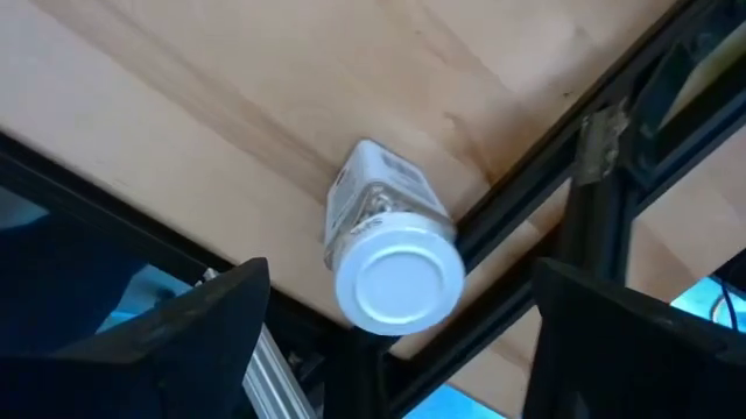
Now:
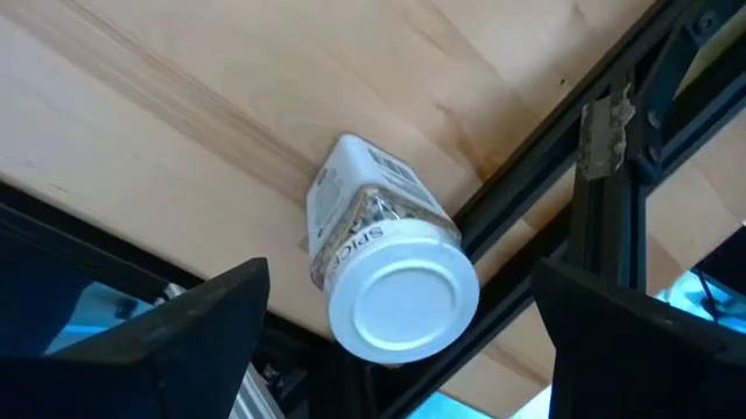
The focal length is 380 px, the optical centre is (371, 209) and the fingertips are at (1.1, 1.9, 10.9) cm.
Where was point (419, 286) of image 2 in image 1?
[411, 268]
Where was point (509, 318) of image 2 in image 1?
[513, 318]
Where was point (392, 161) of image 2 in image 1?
[403, 164]
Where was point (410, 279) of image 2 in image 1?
[404, 262]
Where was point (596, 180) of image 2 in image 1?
[586, 186]
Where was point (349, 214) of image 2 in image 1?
[357, 208]
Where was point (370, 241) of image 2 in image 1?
[371, 228]
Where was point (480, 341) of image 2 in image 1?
[487, 336]
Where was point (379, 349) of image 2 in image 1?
[379, 322]
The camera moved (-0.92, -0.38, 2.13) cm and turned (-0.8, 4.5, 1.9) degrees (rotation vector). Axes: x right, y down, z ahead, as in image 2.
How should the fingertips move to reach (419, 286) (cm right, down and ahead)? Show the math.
Match in image 1: (411, 268)
Lens distortion: small
Without the rotation = (411, 268) rotated by (0.8, -4.5, -1.9) degrees = (383, 261)
Shift in x = 383 - 419 = -36 px
Pixels from centre = 383 - 371 = 12 px
Depth = (focal length * move right - pixels from centre * move ahead) / shift = (380 * (-0.92) - 12 * 2.13) / (-36) = (-349.6 - 25.56) / (-36) = -375.16 / (-36) = 10.4 cm
Right of the camera = (x - centre x) * depth / focal length = (419 - 371) * 10.4 / 380 = 1.3 cm
Down from the camera = (y - centre y) * depth / focal length = (286 - 209) * 10.4 / 380 = 2.1 cm
From the fingertips = (right, down, depth) - fingertips = (1.3, 2.1, 10.4) - (1.1, 1.9, 10.9) = (0.2, 0.2, -0.5) cm
Between the fingers? yes
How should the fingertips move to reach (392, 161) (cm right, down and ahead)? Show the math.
Match in image 1: (403, 164)
Lens distortion: small
Without the rotation = (403, 164) rotated by (0.8, -4.5, -1.9) degrees = (372, 158)
Shift in x = 372 - 392 = -20 px
Pixels from centre = 372 - 371 = 1 px
Depth = (focal length * move right - pixels from centre * move ahead) / shift = (380 * (-0.92) - 1 * 2.13) / (-20) = (-349.6 - 2.13) / (-20) = -351.73 / (-20) = 17.6 cm
Right of the camera = (x - centre x) * depth / focal length = (392 - 371) * 17.6 / 380 = 1.0 cm
Down from the camera = (y - centre y) * depth / focal length = (161 - 209) * 17.6 / 380 = -2.2 cm
From the fingertips = (right, down, depth) - fingertips = (1.0, -2.2, 17.6) - (1.1, 1.9, 10.9) = (-0.1, -4.1, 6.7) cm
Between the fingers? no
